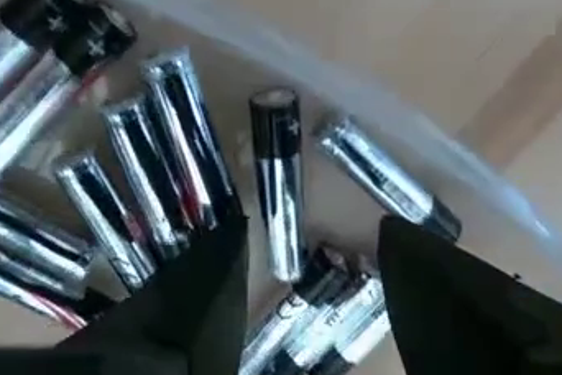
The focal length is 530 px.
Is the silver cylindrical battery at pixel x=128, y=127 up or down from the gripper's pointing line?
In the gripper's frame, pointing straight at the silver cylindrical battery at pixel x=128, y=127 requires the gripper to move up.

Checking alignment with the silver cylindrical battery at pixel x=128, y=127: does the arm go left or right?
For the silver cylindrical battery at pixel x=128, y=127, it's left.

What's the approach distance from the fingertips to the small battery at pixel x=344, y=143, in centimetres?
The small battery at pixel x=344, y=143: 1.4cm.

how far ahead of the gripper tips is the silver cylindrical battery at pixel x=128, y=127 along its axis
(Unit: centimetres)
0.7cm from the fingertips.

